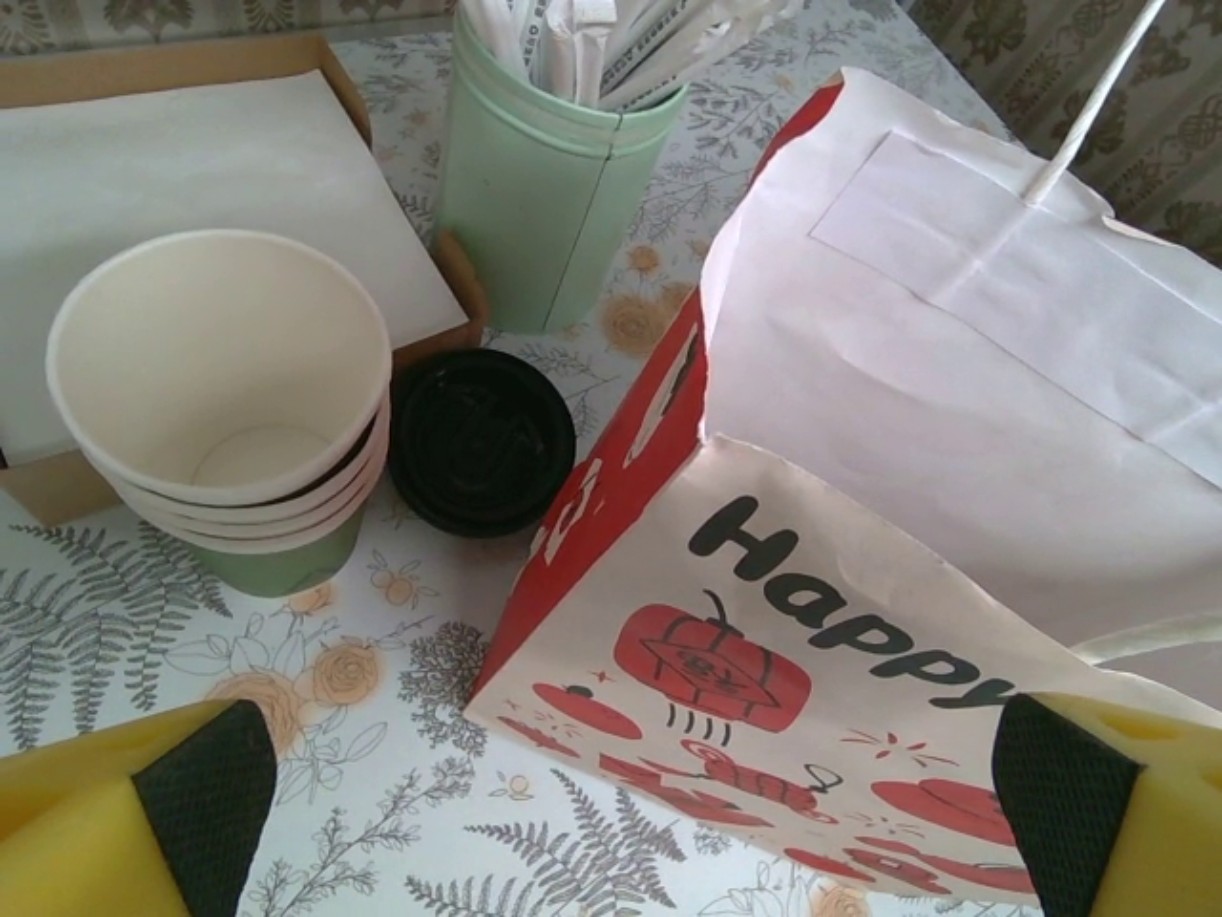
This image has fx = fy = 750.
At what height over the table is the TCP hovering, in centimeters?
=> 25.9 cm.
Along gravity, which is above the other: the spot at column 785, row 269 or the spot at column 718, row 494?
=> The spot at column 718, row 494.
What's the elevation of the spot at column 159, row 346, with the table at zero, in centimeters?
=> 12.3 cm.
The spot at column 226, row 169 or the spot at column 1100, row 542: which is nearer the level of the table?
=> The spot at column 226, row 169.
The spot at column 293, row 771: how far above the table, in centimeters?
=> 0.0 cm.
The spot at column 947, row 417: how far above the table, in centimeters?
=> 18.1 cm.
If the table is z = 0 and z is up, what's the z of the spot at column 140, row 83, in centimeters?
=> 4.1 cm.
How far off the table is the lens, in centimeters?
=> 35.3 cm.
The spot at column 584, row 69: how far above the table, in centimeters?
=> 17.6 cm.
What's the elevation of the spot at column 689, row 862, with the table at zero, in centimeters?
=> 0.0 cm.
